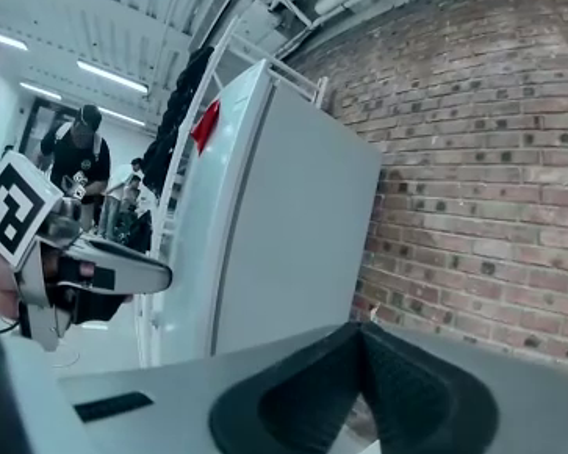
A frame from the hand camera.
Depth comparison of point (x=366, y=160) and point (x=501, y=346): the farther is point (x=366, y=160).
From the viewpoint of this photo, point (x=391, y=218) is 81.3 centimeters away.
The depth of point (x=407, y=198) is 76.7 centimeters.
Seen from the camera, point (x=501, y=49) lies at a depth of 46.8 centimeters.
